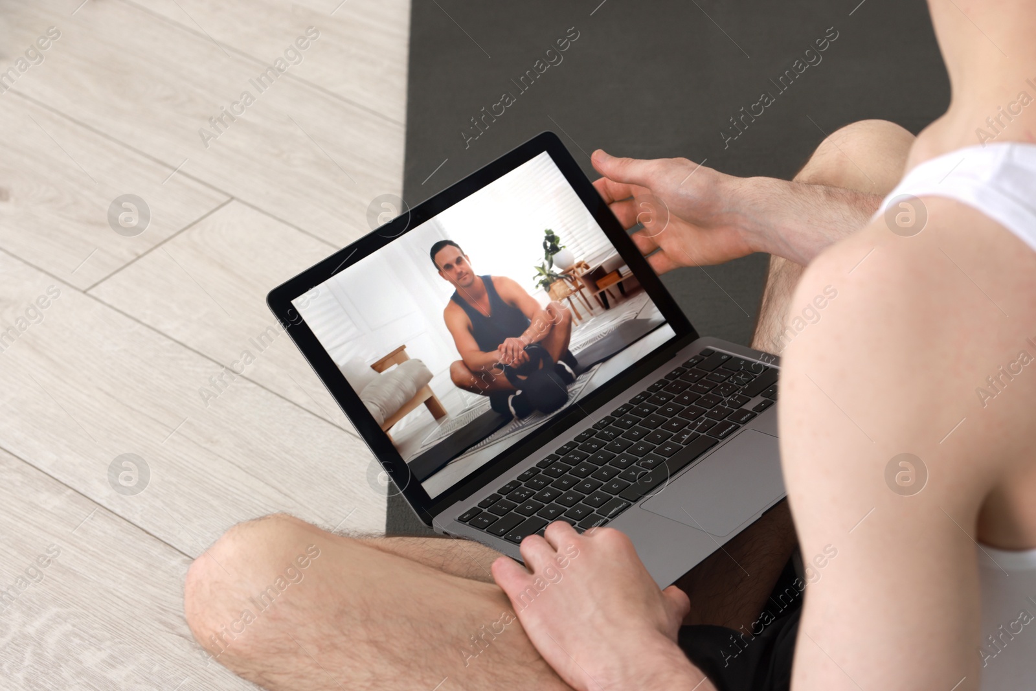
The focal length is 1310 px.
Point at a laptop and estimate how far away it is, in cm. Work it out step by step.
Location: (479, 418)
Edges: (334, 256), (773, 504)
Size in the image = √((773 - 334)² + (504 - 256)²) = 504 px
Physical size ≈ 42.0 cm
Depth = focal length · physical size / size in the image = 1310 · 42.0 / 504 = 109.2 cm
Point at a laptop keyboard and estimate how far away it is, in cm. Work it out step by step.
Location: (631, 447)
Edges: (488, 532), (768, 367)
Size in the image = √((768 - 488)² + (532 - 367)²) = 325 px
Physical size ≈ 26.9 cm
Depth = focal length · physical size / size in the image = 1310 · 26.9 / 325 = 108.4 cm
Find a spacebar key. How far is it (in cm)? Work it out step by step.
Location: (667, 468)
Edges: (624, 498), (713, 438)
Size in the image = √((713 - 624)² + (498 - 438)²) = 107 px
Physical size ≈ 8.7 cm
Depth = focal length · physical size / size in the image = 1310 · 8.7 / 107 = 106.5 cm
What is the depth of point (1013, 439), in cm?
68.9
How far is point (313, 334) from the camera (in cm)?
104.2
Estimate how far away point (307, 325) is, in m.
1.042
